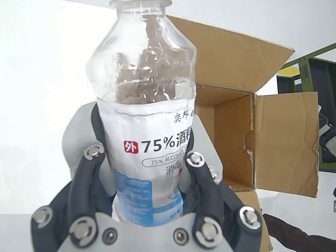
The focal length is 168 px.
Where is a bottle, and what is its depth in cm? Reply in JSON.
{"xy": [144, 78], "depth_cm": 7.9}
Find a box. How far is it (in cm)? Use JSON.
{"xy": [229, 137], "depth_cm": 47.1}
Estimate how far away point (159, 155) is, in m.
0.094
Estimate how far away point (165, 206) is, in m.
0.115
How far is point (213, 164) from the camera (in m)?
0.096
